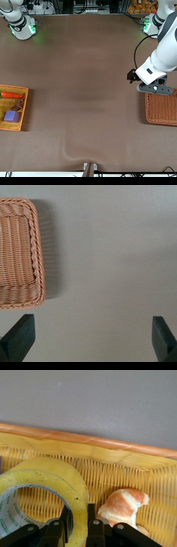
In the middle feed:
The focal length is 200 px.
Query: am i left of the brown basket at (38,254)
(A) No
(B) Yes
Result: A
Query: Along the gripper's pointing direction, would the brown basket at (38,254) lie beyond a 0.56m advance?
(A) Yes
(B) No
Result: B
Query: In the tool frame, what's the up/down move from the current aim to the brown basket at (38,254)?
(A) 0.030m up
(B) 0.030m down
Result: A
